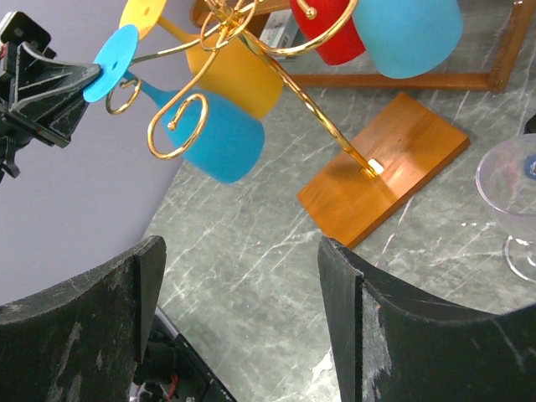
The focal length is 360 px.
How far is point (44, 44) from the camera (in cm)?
40.5
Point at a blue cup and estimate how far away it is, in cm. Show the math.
Location: (409, 29)
Endpoints: (361, 39), (460, 39)
Size in pixels = 460 - 361 = 99 px
Real size ≈ 8.3 cm
Depth = focal length × real size / size in pixels = 360 × 8.3 / 99 = 30.2 cm
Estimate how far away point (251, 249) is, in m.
0.603
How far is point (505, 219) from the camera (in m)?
0.228
